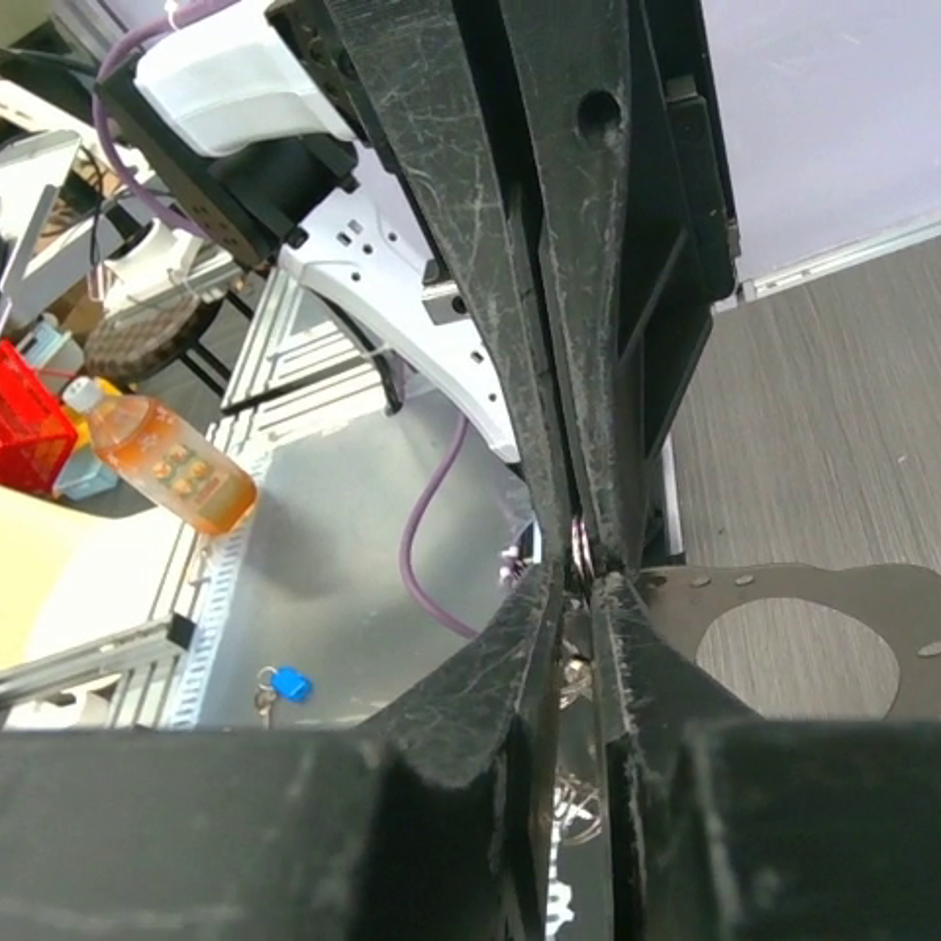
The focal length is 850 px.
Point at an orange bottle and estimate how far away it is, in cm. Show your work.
Location: (153, 449)
Edges: (73, 382), (240, 521)
Apparent span = √((240 − 73)² + (521 − 382)²) = 217 px
Real span ≈ 20.6 cm
Depth = focal length × real span / apparent span = 850 × 20.6 / 217 = 80.7 cm
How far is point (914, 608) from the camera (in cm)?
52.7
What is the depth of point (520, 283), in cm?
15.0
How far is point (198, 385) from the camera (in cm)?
202.2
